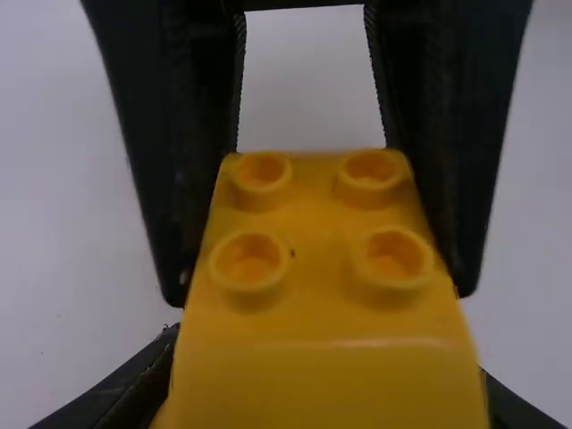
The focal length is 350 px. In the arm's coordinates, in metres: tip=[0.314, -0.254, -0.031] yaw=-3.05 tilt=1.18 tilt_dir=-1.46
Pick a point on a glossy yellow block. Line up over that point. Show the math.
Glossy yellow block: pixel (314, 267)
Where the gripper would land: (295, 344)
Offset right in the image ≈ 0.005 m
Offset up in the image ≈ -0.010 m (measured parallel to the ground, though from here the point appears above the landing spot)
Image right, in the arm's axes = (cos(yaw), sin(yaw)) = (cos(-3.05), sin(-3.05)) = (-0.996, -0.091)
Image up, in the arm's axes = (-sin(yaw), cos(yaw)) = (0.091, -0.996)
Move = offset right × image right + offset up × image up = 0.005 × (-0.996, -0.091) + (-0.010) × (0.091, -0.996) = (-0.006, 0.010) m
New position = tip + move = (0.314, -0.254) + (-0.006, 0.010) = (0.308, -0.244) m
Length of the move = √((-0.006)² + 0.010²) = 0.012 m
Already lined up (within 0.02 m)? 0.012 < 0.02, so yes
